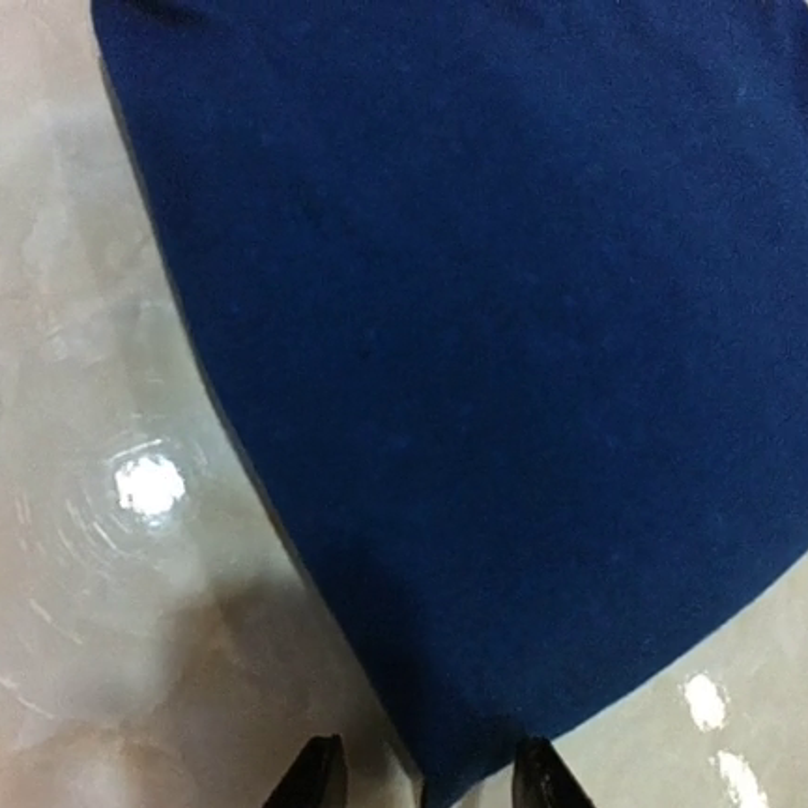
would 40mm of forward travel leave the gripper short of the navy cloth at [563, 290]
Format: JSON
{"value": true}
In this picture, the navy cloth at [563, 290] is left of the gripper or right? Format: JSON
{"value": "right"}
